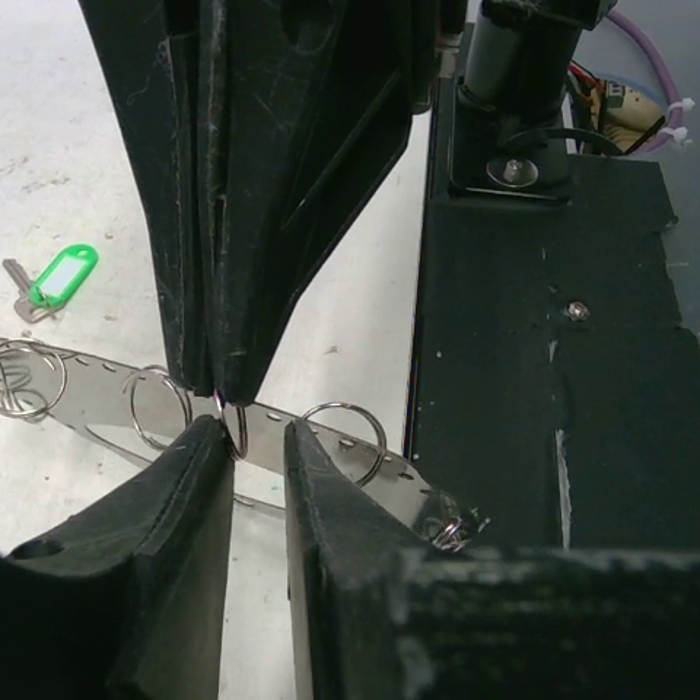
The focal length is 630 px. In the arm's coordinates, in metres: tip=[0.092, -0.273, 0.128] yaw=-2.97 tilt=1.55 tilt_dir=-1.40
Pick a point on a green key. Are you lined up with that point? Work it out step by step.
Green key: at (59, 277)
Spot straight below the gripper: (253, 429)
Offset right in the picture ≈ -0.117 m
Offset up in the picture ≈ 0.165 m
Picture right, in the arm's axes = (cos(yaw), sin(yaw)) = (cos(-2.97), sin(-2.97)) = (-0.985, -0.171)
Picture up, in the arm's axes = (-sin(yaw), cos(yaw)) = (0.171, -0.985)
Move = offset right × picture right + offset up × picture up = -0.117 × (-0.985, -0.171) + 0.165 × (0.171, -0.985) = (0.143, -0.143) m
New position = tip + move = (0.092, -0.273) + (0.143, -0.143) = (0.235, -0.416) m
Distance to move = √(0.143² + (-0.143)²) = 0.202 m
Lined up (within 0.02 m)? 0.202 ≥ 0.02, so no
